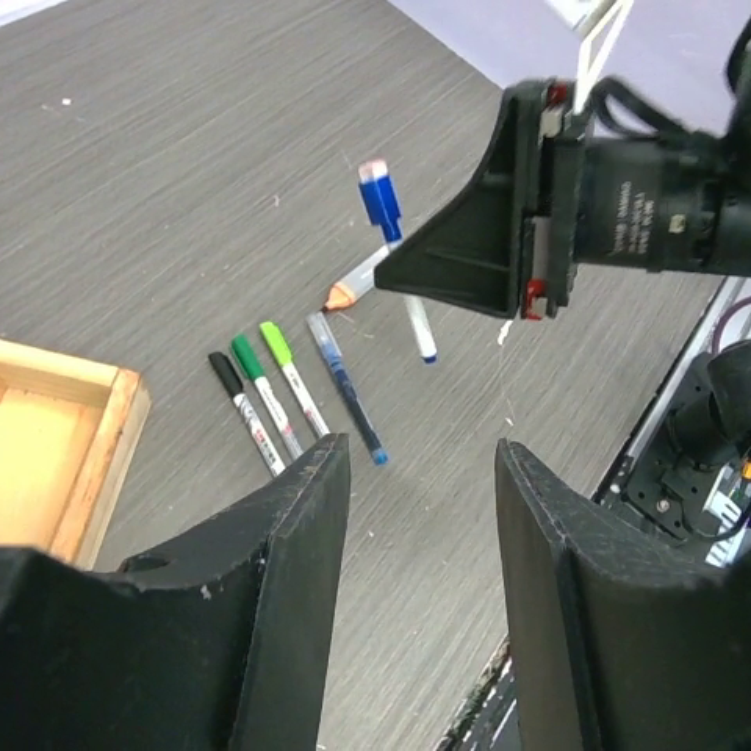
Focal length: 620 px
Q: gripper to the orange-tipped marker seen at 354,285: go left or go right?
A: Left.
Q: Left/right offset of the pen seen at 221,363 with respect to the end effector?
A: 16.2cm to the left.
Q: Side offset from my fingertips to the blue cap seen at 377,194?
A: 2.4cm to the left.
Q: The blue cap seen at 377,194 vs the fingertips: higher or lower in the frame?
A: Higher.
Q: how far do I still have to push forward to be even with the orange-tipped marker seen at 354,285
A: 32.7cm.
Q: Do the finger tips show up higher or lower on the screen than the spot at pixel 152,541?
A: Higher.
